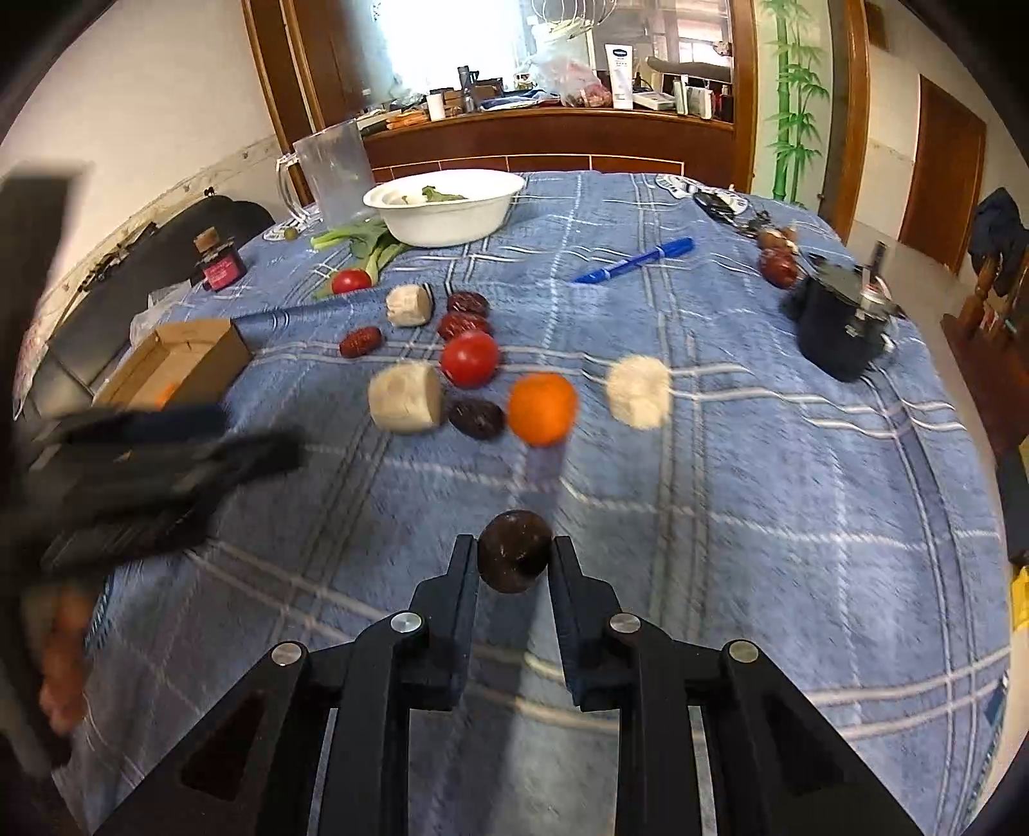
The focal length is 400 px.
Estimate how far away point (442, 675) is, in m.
0.066
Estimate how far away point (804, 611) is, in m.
0.110
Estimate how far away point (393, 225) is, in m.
0.311
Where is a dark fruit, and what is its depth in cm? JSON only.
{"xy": [512, 558], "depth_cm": 11.3}
